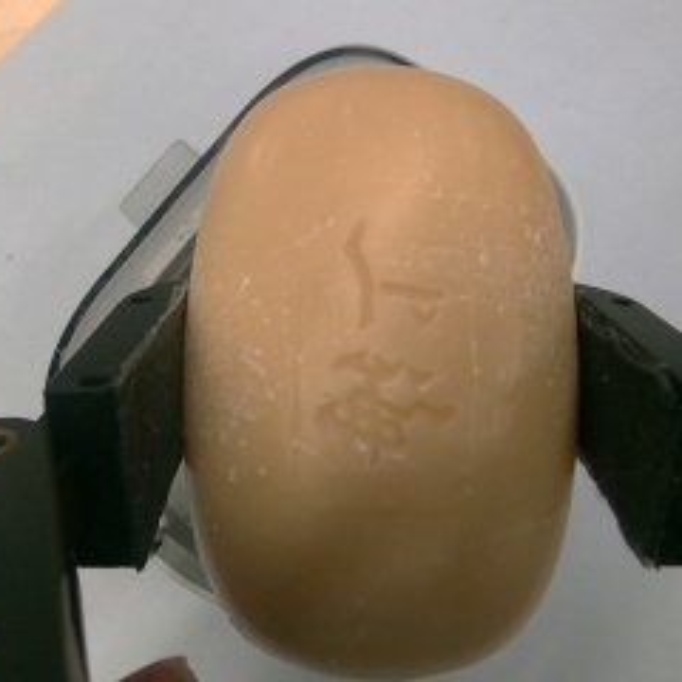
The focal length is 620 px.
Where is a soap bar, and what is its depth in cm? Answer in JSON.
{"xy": [382, 353], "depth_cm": 7.9}
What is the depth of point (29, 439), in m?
0.073
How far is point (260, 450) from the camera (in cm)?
8.1
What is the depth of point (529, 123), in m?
0.197
